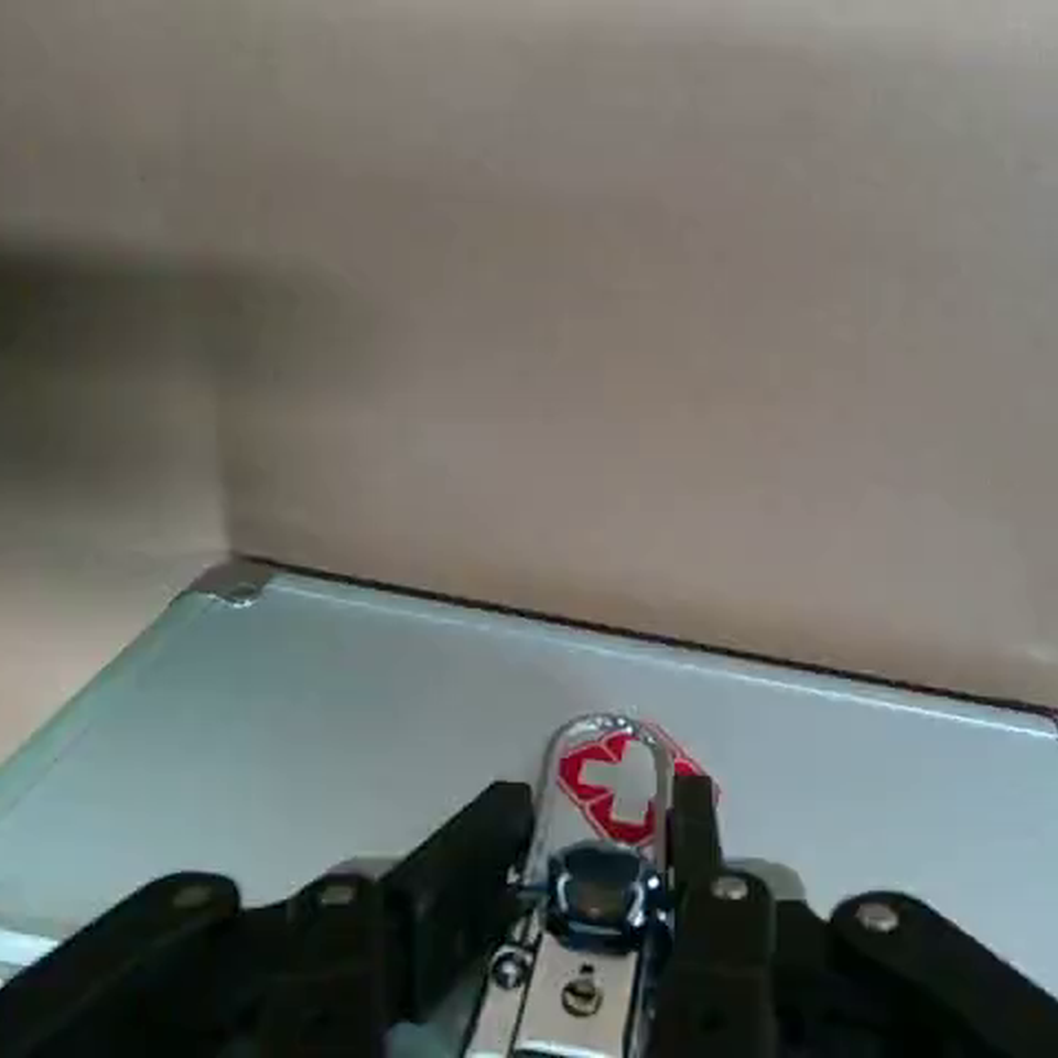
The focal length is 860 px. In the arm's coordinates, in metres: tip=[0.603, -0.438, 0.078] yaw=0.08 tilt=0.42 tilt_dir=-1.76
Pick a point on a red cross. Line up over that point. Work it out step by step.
Red cross: pixel (618, 783)
Spot straight below the gripper: (597, 818)
Error right in the image ≈ 0.001 m
Error up in the image ≈ -0.007 m (measured parallel to the ground, though from here the point appears above the landing spot)
Image right, in the arm's axes = (cos(yaw), sin(yaw)) = (cos(0.08), sin(0.08)) = (0.997, 0.080)
Image up, in the arm's axes = (-sin(yaw), cos(yaw)) = (-0.080, 0.997)
Move = error right × image right + error up × image up = 0.001 × (0.997, 0.080) + (-0.007) × (-0.080, 0.997) = (0.002, -0.007) m
Target = tip + move = (0.603, -0.438) + (0.002, -0.007) = (0.605, -0.445) m
Length of the move = √(0.002² + (-0.007)²) = 0.007 m
Lined up already (within 0.02 m)? 0.007 < 0.02, so yes
